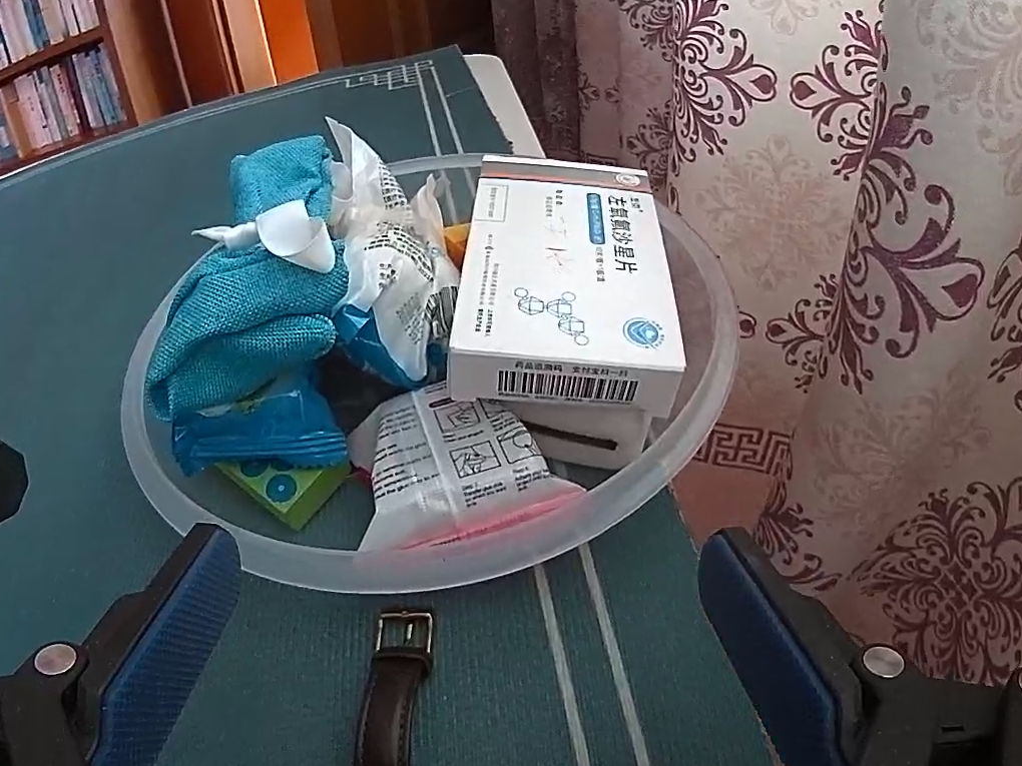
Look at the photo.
Distance of the white medicine box at (567, 304) from the lens? Give it in inches. Roughly is fine. Digits only.
7
Quick one: is the white medicine box at (567, 304) under 6 inches wide?
yes
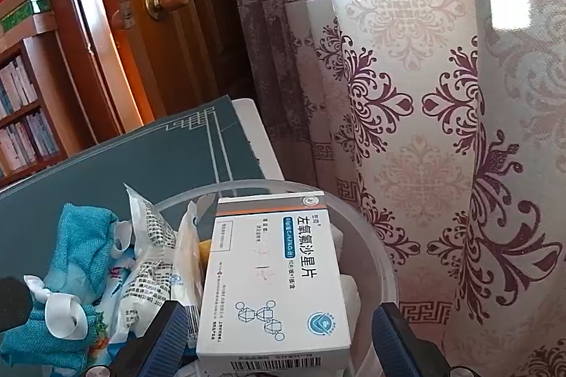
Distance of the teal cloth at (80, 262) from the lens? Give it in inches. Roughly is fine. Digits only.
6
